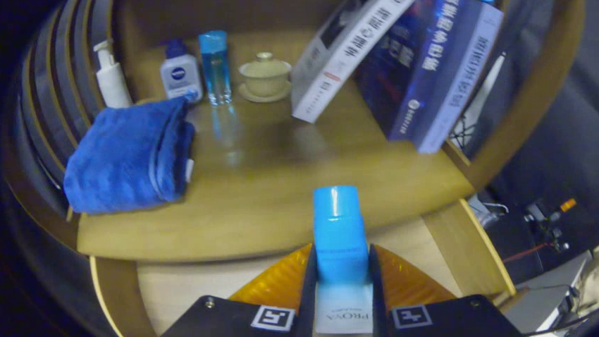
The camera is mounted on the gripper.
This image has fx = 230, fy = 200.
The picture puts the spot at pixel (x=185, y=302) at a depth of 0.244 meters.
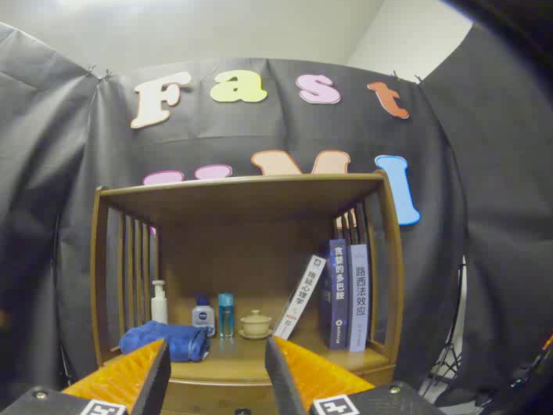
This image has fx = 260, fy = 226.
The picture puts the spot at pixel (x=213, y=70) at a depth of 1.056 meters.
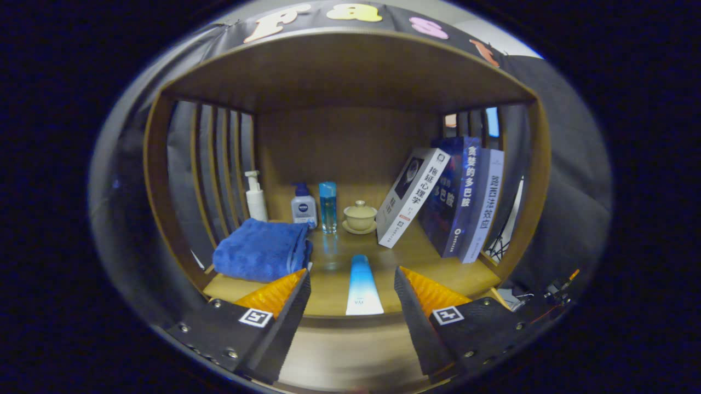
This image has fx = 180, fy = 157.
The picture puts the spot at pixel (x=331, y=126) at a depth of 0.428 meters.
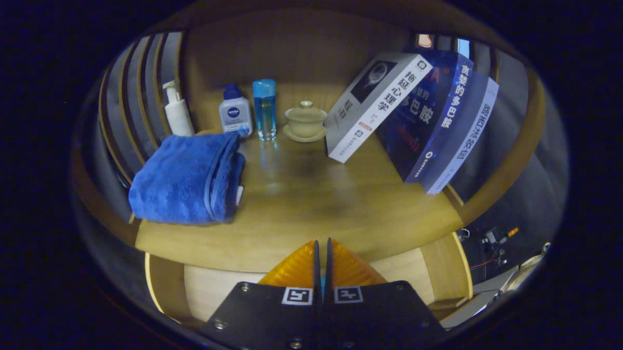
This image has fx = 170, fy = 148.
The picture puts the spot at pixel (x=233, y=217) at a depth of 0.197 meters.
